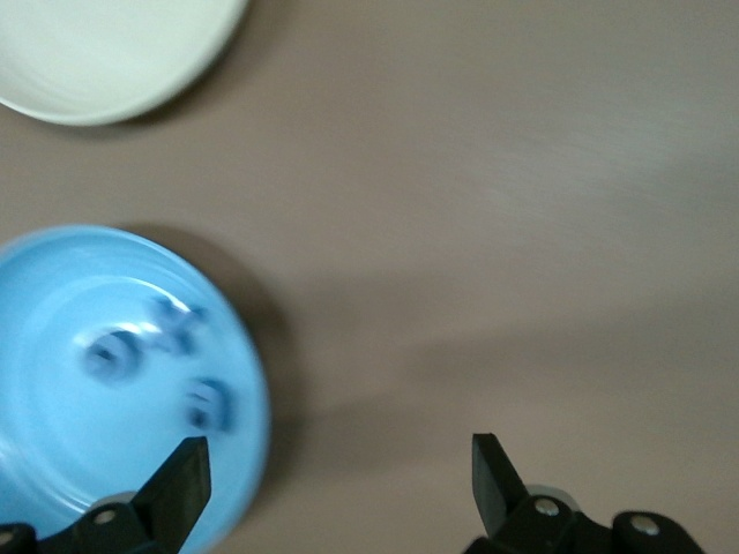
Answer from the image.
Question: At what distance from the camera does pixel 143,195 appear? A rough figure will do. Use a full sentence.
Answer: The camera is separated from pixel 143,195 by 26 cm.

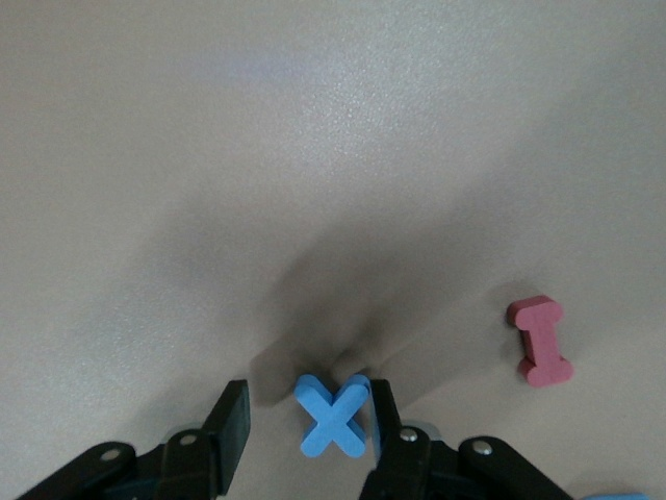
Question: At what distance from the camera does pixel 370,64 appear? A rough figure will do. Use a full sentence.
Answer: The camera is separated from pixel 370,64 by 14 cm.

